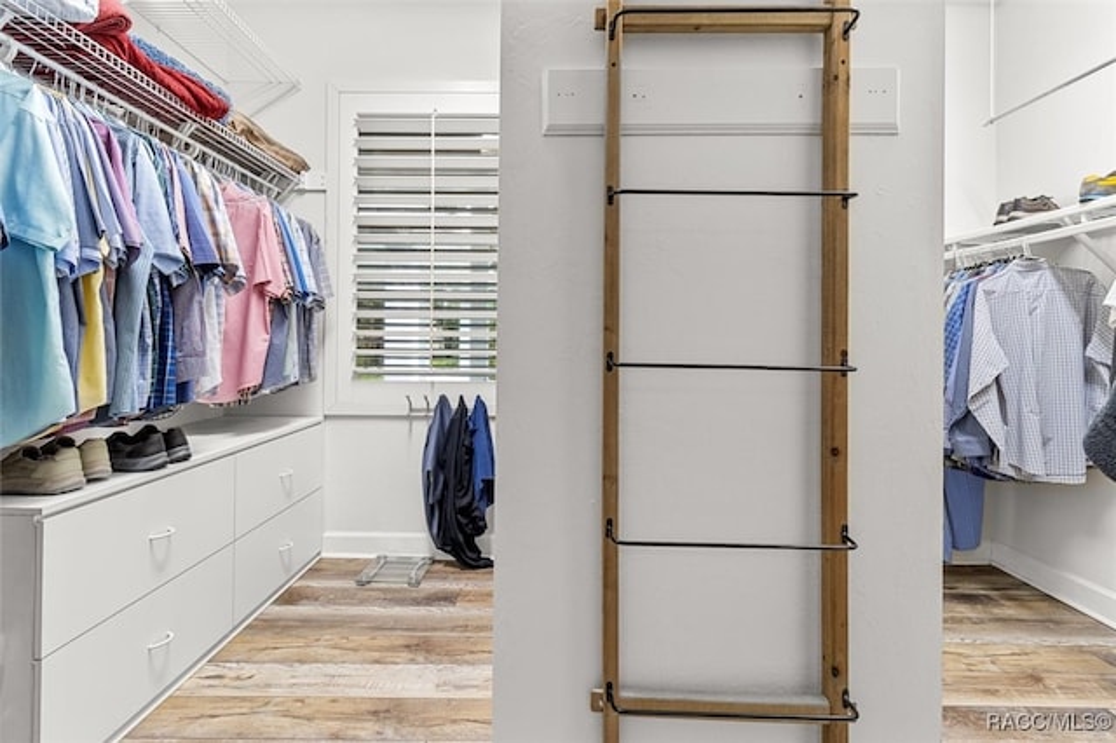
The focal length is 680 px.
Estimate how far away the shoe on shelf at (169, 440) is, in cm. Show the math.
Opposite edges: (147, 424), (187, 460)
True span across the line of sight ≈ 16.3 cm
Span in the image = √((187 − 147)² + (460 − 424)²) = 54 px
Distance = focal length × true span / span in the image = 680 × 16.3 / 54 = 205.3 cm
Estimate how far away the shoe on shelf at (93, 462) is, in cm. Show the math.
Opposite edges: (91, 438), (99, 480)
True span across the line of sight ≈ 11.0 cm
Span in the image = √((99 − 91)² + (480 − 438)²) = 43 px
Distance = focal length × true span / span in the image = 680 × 11.0 / 43 = 174.0 cm
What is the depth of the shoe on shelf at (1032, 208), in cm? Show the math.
Opposite edges: (1004, 213), (1054, 201)
True span across the line of sight ≈ 20.4 cm
Span in the image = √((1054 − 1004)² + (213 − 201)²) = 51 px
Distance = focal length × true span / span in the image = 680 × 20.4 / 51 = 272.0 cm
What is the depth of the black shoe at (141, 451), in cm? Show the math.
Opposite edges: (109, 457), (166, 445)
True span across the line of sight ≈ 16.0 cm
Span in the image = √((166 − 109)² + (457 − 445)²) = 58 px
Distance = focal length × true span / span in the image = 680 × 16.0 / 58 = 187.6 cm
